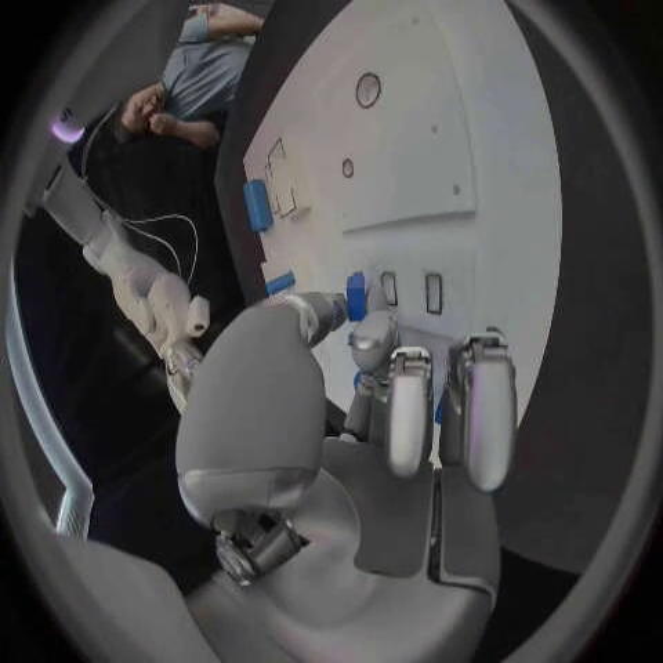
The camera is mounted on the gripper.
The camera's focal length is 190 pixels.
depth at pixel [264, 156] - 8.4 inches
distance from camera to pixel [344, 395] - 11.2 inches
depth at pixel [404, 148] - 3.6 inches
